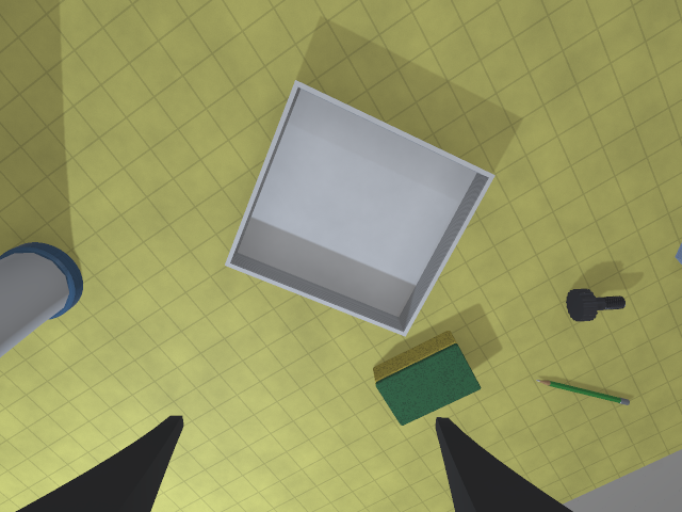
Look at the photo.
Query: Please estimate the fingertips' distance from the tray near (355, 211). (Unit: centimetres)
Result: 32.9 cm
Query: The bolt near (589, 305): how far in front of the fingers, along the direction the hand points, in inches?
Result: 11.7 in
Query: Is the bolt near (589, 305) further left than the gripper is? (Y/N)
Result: N
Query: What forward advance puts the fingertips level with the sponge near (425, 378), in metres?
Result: 0.290 m
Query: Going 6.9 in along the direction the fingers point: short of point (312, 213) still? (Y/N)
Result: Y
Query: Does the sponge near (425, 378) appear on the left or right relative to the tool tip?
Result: right
